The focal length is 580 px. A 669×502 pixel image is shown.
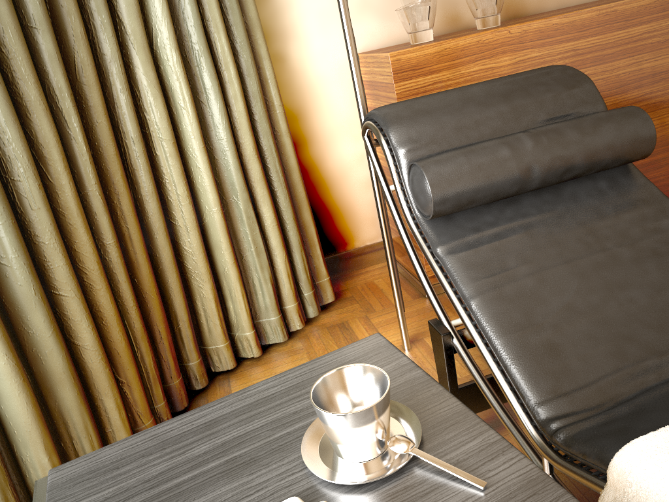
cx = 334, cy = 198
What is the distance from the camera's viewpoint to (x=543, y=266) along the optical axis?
1.19 m

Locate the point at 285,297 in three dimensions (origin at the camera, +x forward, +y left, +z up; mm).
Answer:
(2029, 173, -347)

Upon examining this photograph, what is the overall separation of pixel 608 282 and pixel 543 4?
167cm

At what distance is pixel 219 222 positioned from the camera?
1.81 metres

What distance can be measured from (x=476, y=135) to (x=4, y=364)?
3.72 feet

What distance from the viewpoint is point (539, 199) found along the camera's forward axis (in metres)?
1.32

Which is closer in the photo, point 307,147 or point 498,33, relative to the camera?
point 498,33

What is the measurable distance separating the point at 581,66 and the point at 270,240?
50.0 inches

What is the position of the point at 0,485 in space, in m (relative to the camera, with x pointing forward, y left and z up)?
(1.18, 0.68, -0.58)

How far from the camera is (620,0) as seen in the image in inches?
81.4

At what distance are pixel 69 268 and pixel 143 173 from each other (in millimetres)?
377

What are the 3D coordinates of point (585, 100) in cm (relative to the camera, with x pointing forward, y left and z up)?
(142, -62, 24)

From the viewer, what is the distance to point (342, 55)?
229cm

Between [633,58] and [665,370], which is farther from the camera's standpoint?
[633,58]

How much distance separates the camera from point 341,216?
2442 millimetres

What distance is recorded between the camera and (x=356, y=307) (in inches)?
85.9

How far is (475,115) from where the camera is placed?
1373 mm

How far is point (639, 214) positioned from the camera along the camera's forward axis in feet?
4.17

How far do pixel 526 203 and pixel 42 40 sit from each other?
1175 millimetres

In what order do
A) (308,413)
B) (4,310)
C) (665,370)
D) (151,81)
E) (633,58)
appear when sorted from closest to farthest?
(308,413), (665,370), (4,310), (151,81), (633,58)

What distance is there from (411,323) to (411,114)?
34.7 inches

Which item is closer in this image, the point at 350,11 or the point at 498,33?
the point at 498,33

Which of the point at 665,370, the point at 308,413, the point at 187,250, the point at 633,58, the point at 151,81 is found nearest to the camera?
the point at 308,413
